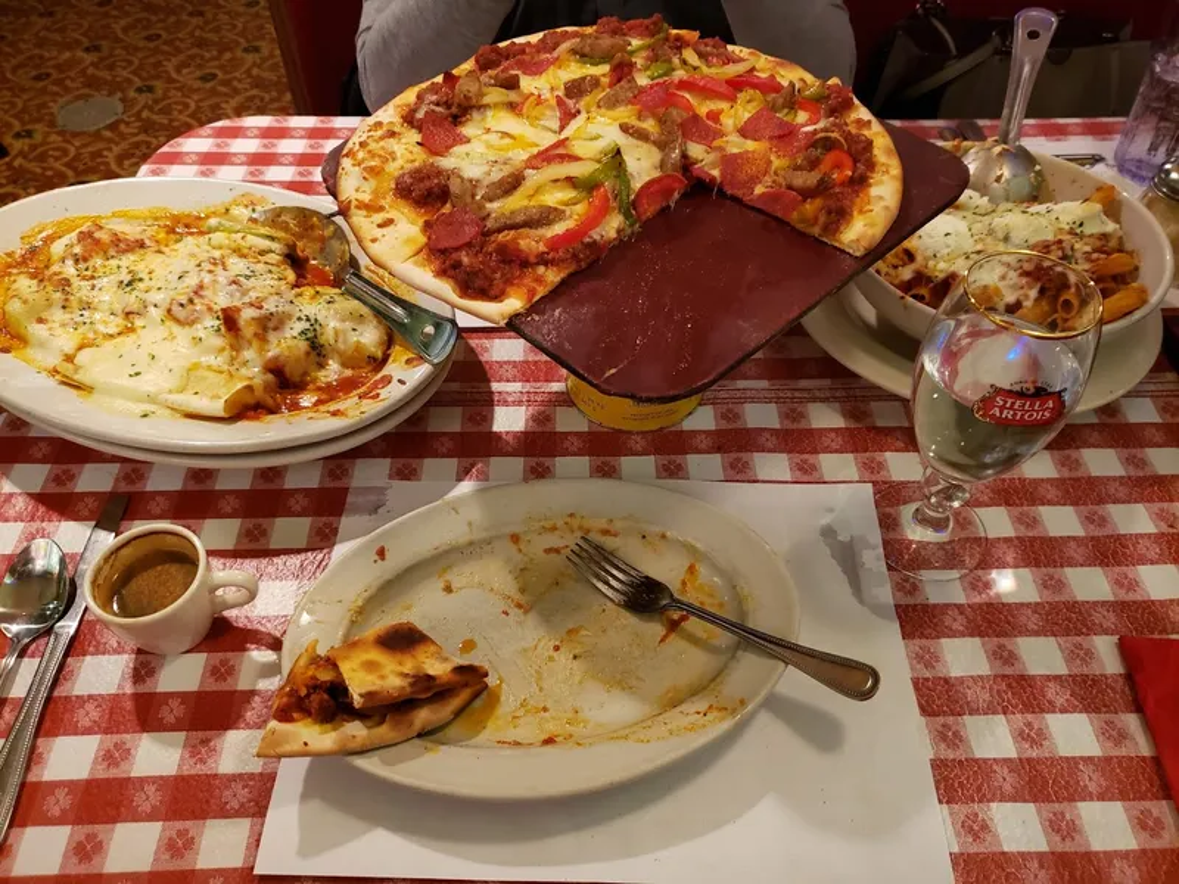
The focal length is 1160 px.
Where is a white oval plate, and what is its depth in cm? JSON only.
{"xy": [544, 634], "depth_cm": 62.8}
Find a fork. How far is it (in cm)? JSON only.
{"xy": [662, 598], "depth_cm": 62.5}
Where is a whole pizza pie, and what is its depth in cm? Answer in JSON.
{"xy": [603, 158], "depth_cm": 76.2}
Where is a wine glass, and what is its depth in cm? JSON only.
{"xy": [991, 395], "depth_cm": 58.5}
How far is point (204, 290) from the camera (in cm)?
75.2
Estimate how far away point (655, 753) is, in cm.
56.5
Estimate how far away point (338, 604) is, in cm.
61.9
